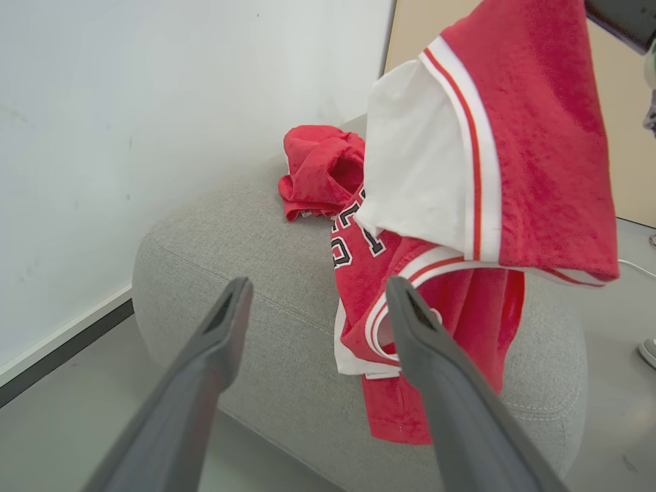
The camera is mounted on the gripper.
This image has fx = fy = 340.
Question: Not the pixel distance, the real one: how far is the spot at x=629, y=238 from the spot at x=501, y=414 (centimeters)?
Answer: As the crow flies, the spot at x=629, y=238 to the spot at x=501, y=414 is 148.6cm.

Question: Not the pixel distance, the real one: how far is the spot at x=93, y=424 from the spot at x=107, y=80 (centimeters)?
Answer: As the crow flies, the spot at x=93, y=424 to the spot at x=107, y=80 is 56.8cm.

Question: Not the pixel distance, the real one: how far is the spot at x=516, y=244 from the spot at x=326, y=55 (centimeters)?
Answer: As the crow flies, the spot at x=516, y=244 to the spot at x=326, y=55 is 106.9cm.

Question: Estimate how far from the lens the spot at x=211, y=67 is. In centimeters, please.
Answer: The distance from the camera to the spot at x=211, y=67 is 69.7cm.

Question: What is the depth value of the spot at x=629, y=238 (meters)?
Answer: Looking through the camera, the spot at x=629, y=238 is about 1.158m away.

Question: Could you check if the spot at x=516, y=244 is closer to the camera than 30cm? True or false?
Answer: true

